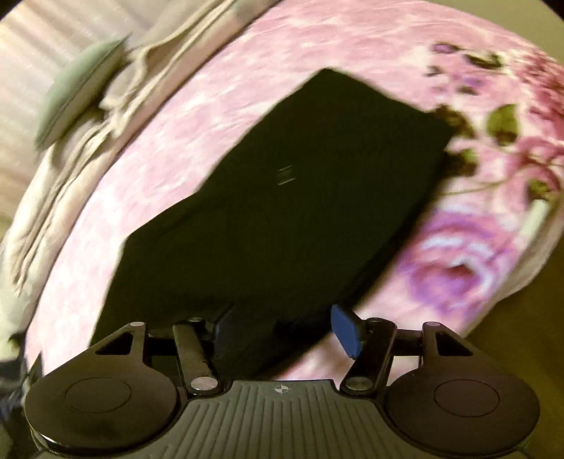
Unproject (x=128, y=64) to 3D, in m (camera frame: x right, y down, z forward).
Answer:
(-0.379, -0.464, 0.473)

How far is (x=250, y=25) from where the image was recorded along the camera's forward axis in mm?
529

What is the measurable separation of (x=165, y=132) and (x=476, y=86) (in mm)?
566

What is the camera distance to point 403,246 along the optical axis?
209 millimetres

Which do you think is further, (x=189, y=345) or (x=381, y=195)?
(x=381, y=195)

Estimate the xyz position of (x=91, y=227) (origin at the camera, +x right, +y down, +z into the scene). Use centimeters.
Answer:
(-47.1, -4.9, 55.0)

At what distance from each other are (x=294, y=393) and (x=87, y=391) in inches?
2.05

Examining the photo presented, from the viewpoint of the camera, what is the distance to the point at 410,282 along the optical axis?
0.20m

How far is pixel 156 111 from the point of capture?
57.6 cm

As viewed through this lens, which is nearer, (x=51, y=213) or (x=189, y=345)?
(x=189, y=345)

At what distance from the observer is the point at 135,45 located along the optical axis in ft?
1.57

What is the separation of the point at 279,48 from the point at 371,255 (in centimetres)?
45.1

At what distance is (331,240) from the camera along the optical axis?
229mm

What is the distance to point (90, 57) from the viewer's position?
41.1 cm

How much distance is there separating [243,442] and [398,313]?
188 mm

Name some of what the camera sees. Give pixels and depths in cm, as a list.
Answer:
- beige quilt (71,170): 54.4 cm
- pink floral blanket (212,117): 42.2 cm
- grey cushion (78,88): 44.2 cm

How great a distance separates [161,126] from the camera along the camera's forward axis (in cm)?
52.2

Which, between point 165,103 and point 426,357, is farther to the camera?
point 165,103
